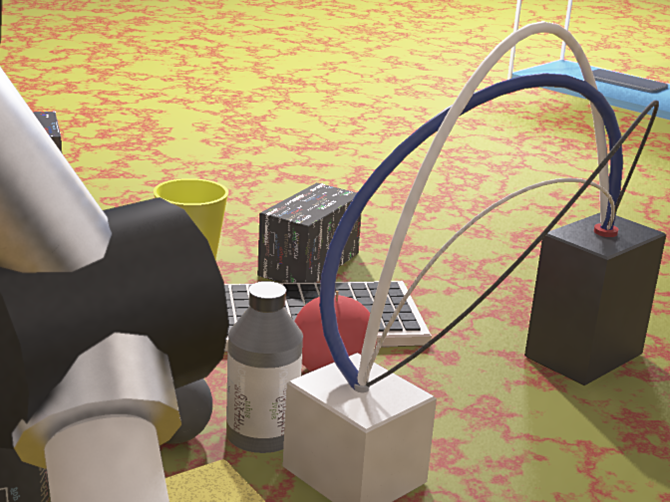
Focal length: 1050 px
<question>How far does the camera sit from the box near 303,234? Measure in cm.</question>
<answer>Roughly 115.9 cm.</answer>
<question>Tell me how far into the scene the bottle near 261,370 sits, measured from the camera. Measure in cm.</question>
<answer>Roughly 85.7 cm.</answer>
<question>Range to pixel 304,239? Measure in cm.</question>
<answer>Roughly 116.0 cm.</answer>
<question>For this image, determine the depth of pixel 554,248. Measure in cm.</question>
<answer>Roughly 100.9 cm.</answer>
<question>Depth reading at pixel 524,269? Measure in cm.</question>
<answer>Roughly 127.4 cm.</answer>
